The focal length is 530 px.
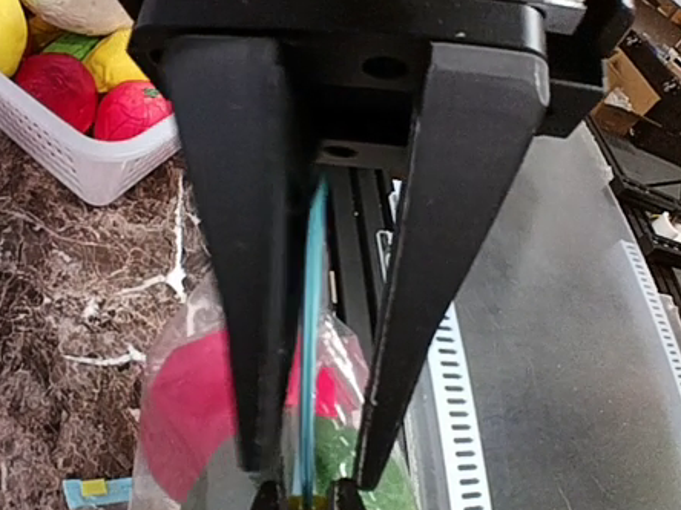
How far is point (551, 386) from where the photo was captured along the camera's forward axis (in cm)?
45.4

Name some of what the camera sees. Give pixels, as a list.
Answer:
- teal zipper (313,297)

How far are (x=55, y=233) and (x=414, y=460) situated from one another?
30.4 cm

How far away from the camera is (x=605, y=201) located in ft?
2.32

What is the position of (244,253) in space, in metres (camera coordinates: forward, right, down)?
(0.085, -0.016, 0.000)

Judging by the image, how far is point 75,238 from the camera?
345 millimetres

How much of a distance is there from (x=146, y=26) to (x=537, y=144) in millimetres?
718

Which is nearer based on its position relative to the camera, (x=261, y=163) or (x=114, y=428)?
(x=261, y=163)

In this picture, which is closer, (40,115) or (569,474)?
(40,115)

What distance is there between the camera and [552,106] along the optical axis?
4.25 inches

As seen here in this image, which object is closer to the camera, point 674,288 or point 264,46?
point 264,46

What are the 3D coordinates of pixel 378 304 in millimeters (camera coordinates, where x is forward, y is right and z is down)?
(425, 30, 40)

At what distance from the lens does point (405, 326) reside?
8.5cm

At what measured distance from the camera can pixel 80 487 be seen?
0.820ft

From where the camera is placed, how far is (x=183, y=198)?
407mm

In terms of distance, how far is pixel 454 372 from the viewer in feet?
1.37

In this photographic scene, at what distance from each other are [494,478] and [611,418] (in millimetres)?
175

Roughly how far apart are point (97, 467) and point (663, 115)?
3.63m
